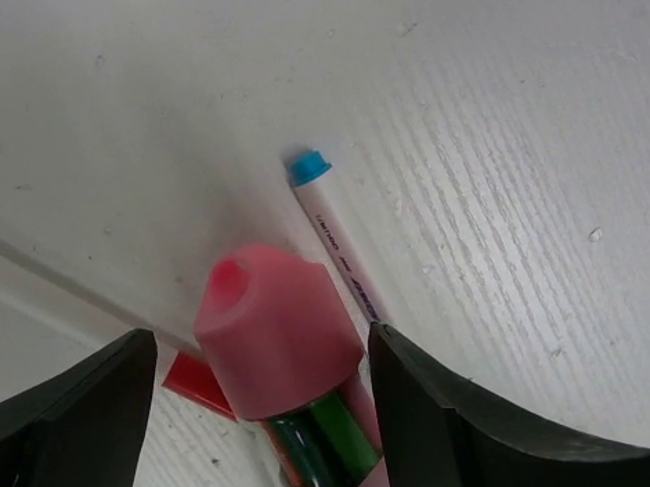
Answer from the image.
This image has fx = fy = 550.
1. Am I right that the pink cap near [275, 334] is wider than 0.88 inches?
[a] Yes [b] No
[a] Yes
